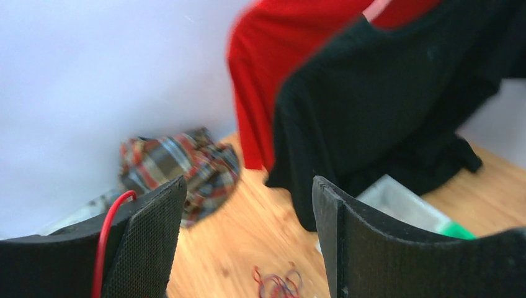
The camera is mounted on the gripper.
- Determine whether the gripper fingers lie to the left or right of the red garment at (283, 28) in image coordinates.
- Left
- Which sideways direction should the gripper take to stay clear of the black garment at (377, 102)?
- Left
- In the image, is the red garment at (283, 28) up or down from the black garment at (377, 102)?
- Up
